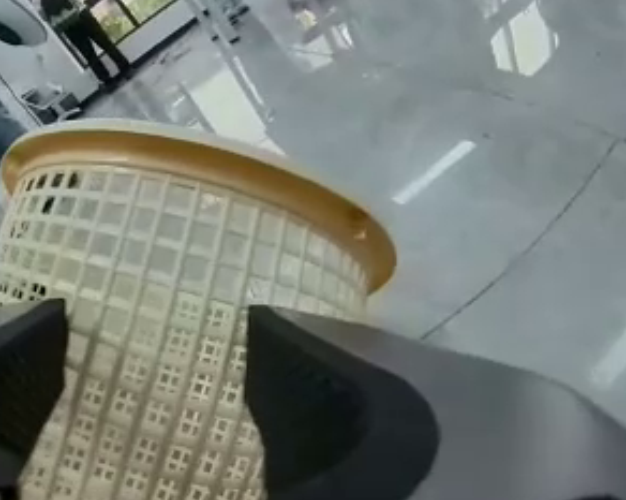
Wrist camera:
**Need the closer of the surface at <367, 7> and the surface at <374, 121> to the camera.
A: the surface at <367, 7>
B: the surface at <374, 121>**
B

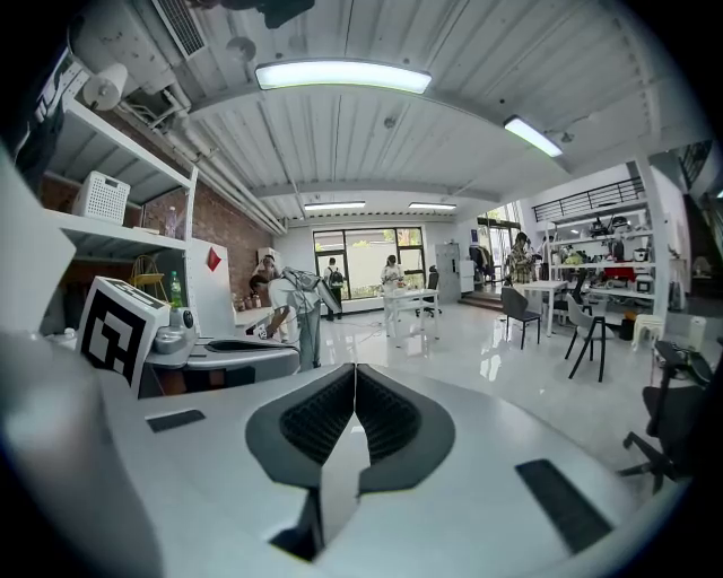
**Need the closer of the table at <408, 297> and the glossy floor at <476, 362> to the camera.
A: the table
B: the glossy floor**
B

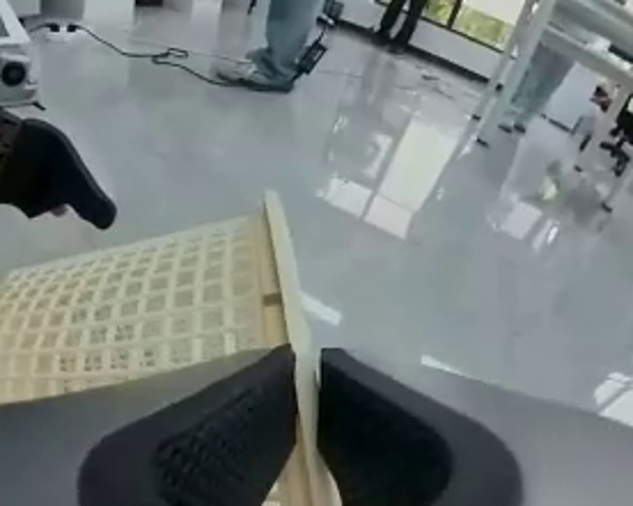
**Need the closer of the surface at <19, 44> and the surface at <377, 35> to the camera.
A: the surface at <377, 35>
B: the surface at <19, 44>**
B

